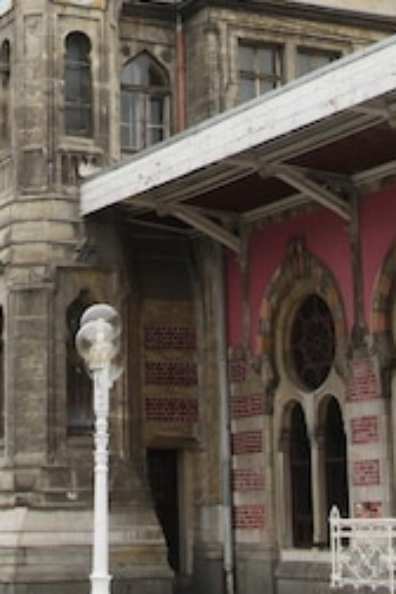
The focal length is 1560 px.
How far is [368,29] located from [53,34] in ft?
21.7

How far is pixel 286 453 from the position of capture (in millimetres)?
24192

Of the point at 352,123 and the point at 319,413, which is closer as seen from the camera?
the point at 352,123

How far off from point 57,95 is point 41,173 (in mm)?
1283

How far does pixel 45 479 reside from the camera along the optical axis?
23686 mm

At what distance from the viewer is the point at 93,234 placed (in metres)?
24.5

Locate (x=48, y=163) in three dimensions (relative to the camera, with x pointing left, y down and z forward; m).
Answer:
(2.35, -2.09, 24.44)

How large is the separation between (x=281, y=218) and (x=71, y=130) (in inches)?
145

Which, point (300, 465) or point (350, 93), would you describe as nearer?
point (350, 93)

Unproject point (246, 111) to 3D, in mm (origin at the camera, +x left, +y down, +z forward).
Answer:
(-634, -2419, 20428)

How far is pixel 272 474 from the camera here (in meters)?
24.2

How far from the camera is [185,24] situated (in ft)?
88.5

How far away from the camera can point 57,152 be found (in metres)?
24.5

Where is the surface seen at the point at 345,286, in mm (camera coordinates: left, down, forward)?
(-2094, -159, 22534)

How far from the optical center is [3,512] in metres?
23.9

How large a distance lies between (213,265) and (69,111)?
3.42 metres

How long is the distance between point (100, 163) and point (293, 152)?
5.03m

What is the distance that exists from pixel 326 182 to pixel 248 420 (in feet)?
14.5

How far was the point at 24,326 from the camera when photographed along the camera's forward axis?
78.9 feet

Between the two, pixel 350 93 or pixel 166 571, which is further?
pixel 166 571

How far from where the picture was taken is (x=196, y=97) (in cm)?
2661
